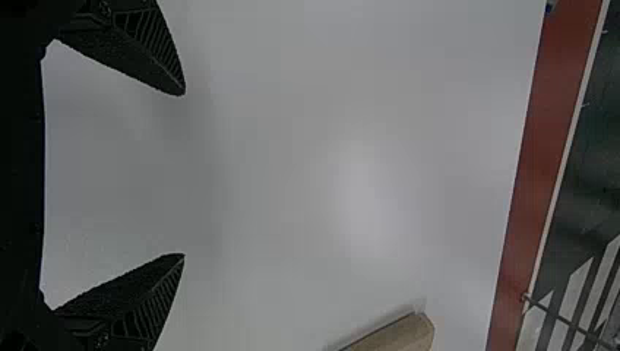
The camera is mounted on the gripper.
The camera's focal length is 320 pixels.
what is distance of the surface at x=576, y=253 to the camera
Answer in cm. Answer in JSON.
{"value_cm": 340.1}
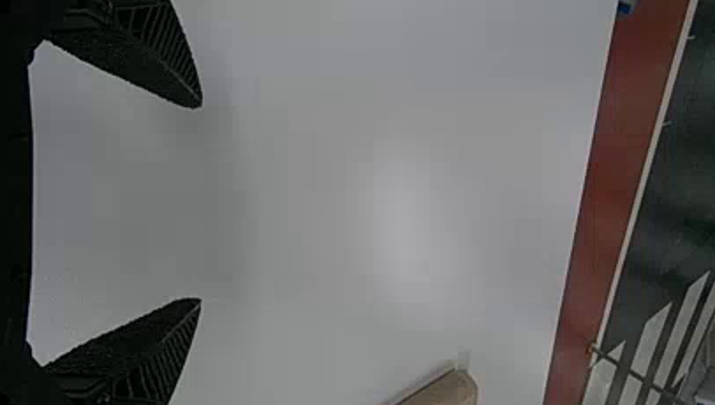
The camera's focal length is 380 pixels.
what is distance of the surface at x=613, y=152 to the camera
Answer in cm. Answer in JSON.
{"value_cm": 225.3}
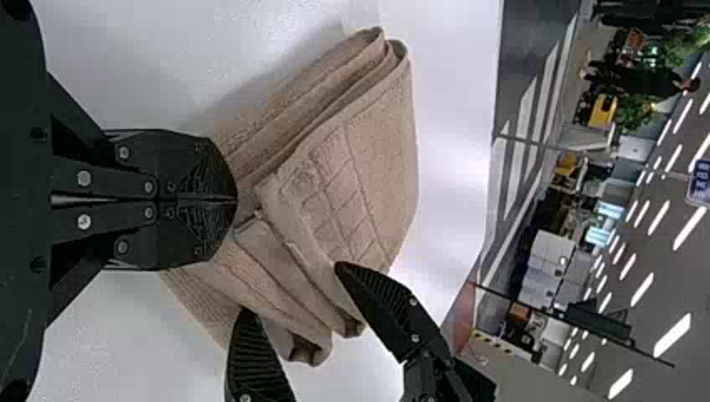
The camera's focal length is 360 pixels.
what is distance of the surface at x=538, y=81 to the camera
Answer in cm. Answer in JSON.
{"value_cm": 450.4}
